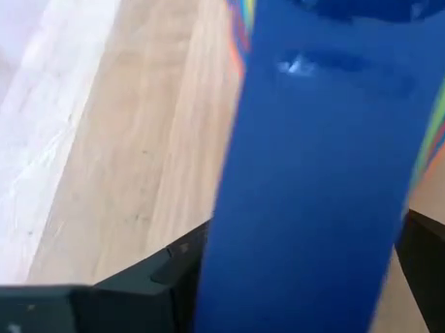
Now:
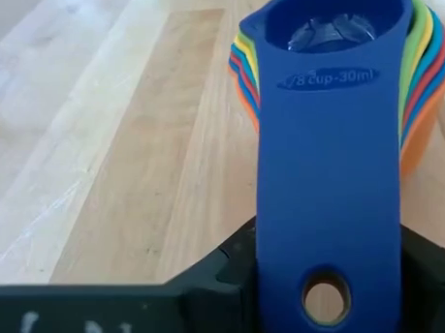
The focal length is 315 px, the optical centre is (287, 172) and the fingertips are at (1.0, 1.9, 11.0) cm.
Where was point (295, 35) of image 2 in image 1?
out of view
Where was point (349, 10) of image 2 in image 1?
out of view
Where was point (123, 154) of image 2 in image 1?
[106, 100]
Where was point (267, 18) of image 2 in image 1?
out of view
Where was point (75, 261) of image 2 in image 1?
[62, 226]
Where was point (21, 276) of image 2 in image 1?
[11, 237]
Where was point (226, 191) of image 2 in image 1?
[220, 153]
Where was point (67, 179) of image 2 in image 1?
[48, 129]
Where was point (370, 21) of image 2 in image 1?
out of view
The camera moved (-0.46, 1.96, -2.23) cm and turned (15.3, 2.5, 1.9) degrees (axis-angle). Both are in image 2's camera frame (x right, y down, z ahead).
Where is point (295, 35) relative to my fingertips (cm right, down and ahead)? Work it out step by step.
Same point in image 1: out of view, so can't triangulate
Depth by eye ≈ 9.6 cm
Right of the camera = (x − centre x) × depth ÷ focal length = (295 − 287) × 9.6 ÷ 315 = 0.2 cm
Down from the camera = (y − centre y) × depth ÷ focal length = (35 − 172) × 9.6 ÷ 315 = -4.2 cm
From the fingertips = (right, down, depth) − fingertips = (0.2, -4.2, 9.6) − (1.0, 1.9, 11.0) = (-0.8, -6.1, -1.4) cm
Is that point where the fingertips would close? no
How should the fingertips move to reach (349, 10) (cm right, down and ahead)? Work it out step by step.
Same point in image 1: out of view, so can't triangulate
Depth by eye ≈ 9.3 cm
Right of the camera = (x − centre x) × depth ÷ focal length = (349 − 287) × 9.3 ÷ 315 = 1.8 cm
Down from the camera = (y − centre y) × depth ÷ focal length = (10 − 172) × 9.3 ÷ 315 = -4.8 cm
From the fingertips = (right, down, depth) − fingertips = (1.8, -4.8, 9.3) − (1.0, 1.9, 11.0) = (0.8, -6.7, -1.7) cm
Is that point where the fingertips would close? no
